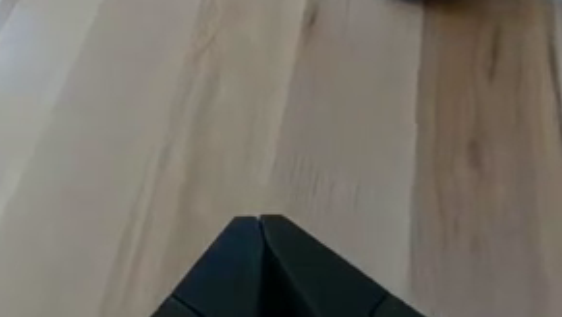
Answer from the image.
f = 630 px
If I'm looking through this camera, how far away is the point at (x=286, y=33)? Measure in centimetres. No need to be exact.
It's about 24 cm away.
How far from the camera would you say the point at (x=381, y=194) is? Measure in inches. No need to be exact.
Depth: 8 in.
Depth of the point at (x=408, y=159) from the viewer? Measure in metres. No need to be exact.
Looks like 0.20 m.
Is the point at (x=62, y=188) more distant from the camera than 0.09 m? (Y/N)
Y
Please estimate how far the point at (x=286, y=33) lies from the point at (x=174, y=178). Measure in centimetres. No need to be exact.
About 7 cm, straight-line.
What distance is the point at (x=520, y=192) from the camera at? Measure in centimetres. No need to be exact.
19 cm or so.
